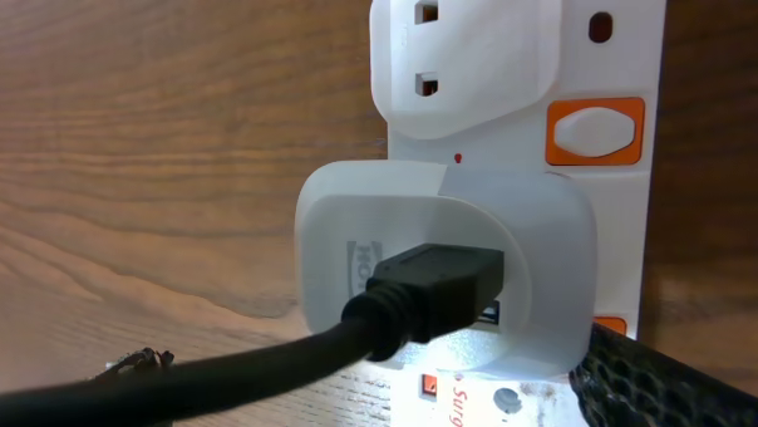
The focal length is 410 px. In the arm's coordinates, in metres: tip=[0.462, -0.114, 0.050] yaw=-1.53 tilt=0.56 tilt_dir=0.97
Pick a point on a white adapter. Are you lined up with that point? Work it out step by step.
White adapter: pixel (379, 206)
Where the gripper would land: (426, 304)
Error right in the image ~ 0.008 m (measured in the arm's xy plane; from this camera angle, the point appears left of the landing spot)
Error up in the image ~ 0.040 m
Image right, in the arm's axes = (cos(yaw), sin(yaw)) = (cos(-1.53), sin(-1.53)) = (0.041, -0.999)
Image up, in the arm's axes = (-sin(yaw), cos(yaw)) = (0.999, 0.041)
Move = error right * image right + error up * image up = 0.008 * (0.041, -0.999) + 0.040 * (0.999, 0.041) = (0.040, -0.006) m
New position = tip + move = (0.462, -0.114) + (0.040, -0.006) = (0.502, -0.120) m
Length of the move = sqrt(0.040**2 + (-0.006)**2) = 0.040 m
Lined up (within 0.02 m)? 0.040 >= 0.02, so no
